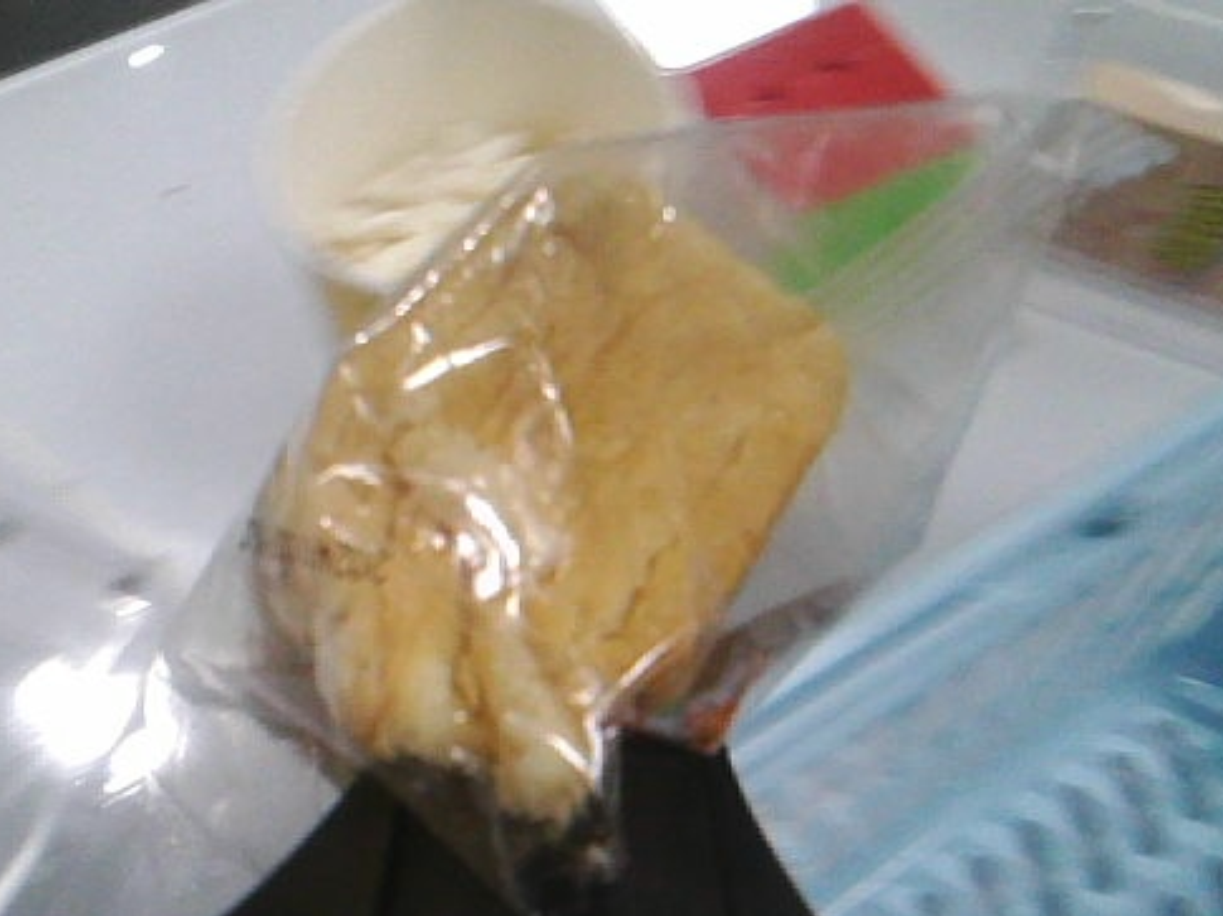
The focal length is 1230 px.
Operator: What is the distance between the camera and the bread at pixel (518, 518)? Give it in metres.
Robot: 0.114 m.
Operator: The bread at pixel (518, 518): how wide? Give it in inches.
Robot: 1.9 in.
